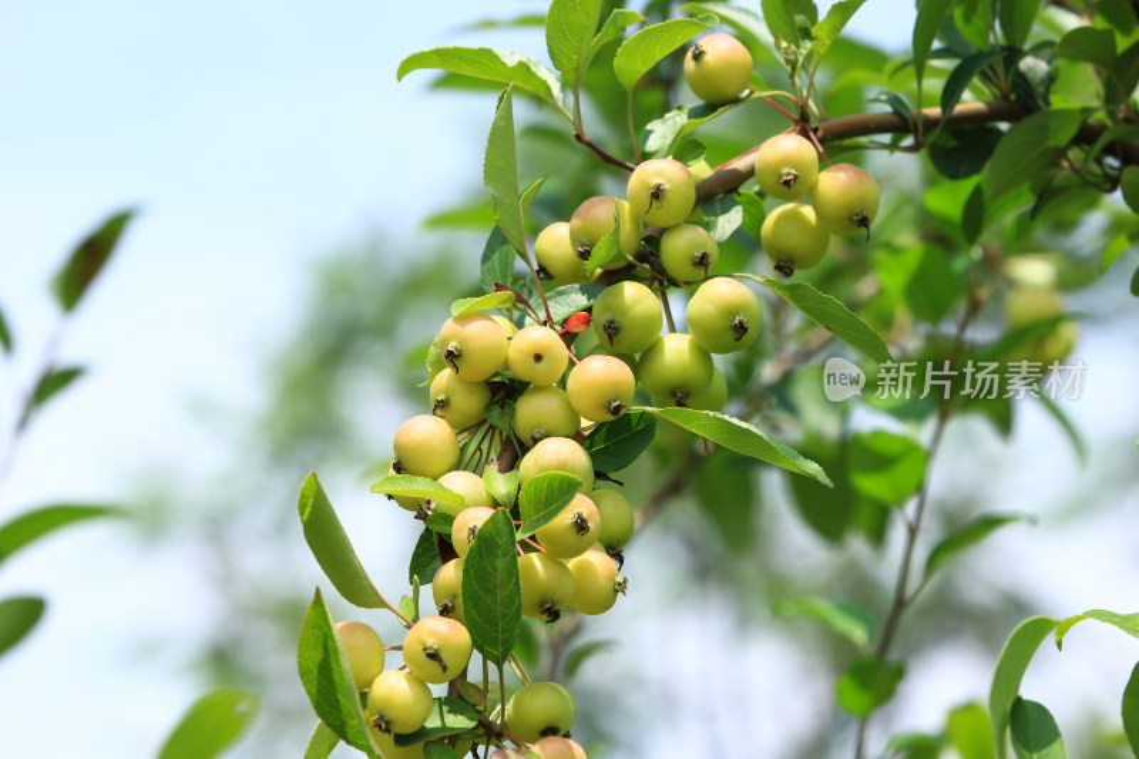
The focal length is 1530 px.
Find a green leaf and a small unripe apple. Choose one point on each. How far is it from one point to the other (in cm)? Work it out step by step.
Green leaf: at (741, 439), depth ≈ 37.1 cm
Small unripe apple: at (723, 315), depth ≈ 39.1 cm
Offset in the image plane ≈ 3.1 cm
Depth offset = 39.1 - 37.1 = 2.0 cm
Total distance = √(offset in the image plane² + depth offset²) = √(3.1² + 2.0²) = 3.7 cm
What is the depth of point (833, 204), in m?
0.423
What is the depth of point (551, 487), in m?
0.344
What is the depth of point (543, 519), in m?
0.347
